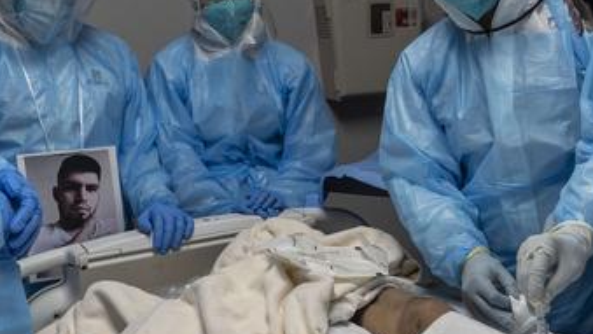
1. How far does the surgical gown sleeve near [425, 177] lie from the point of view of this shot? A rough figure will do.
roughly 9 feet
